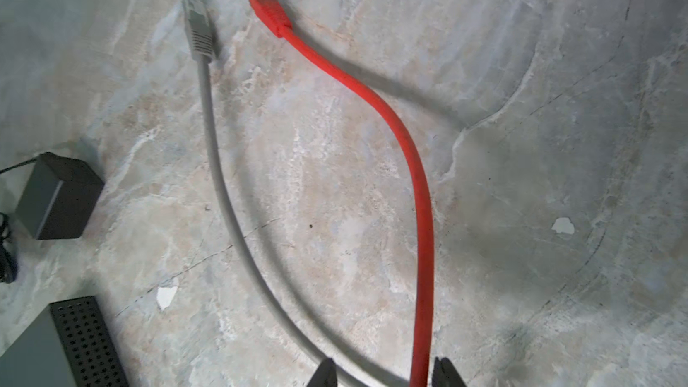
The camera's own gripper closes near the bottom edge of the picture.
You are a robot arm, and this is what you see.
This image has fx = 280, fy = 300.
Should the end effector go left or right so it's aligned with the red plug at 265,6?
Left
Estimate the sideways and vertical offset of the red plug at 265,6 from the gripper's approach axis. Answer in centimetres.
Left 6.8 cm; up 11.6 cm
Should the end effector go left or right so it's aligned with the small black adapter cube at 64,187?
Left
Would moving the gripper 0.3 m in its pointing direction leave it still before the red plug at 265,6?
No
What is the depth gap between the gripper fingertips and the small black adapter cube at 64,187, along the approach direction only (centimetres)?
12.4 cm
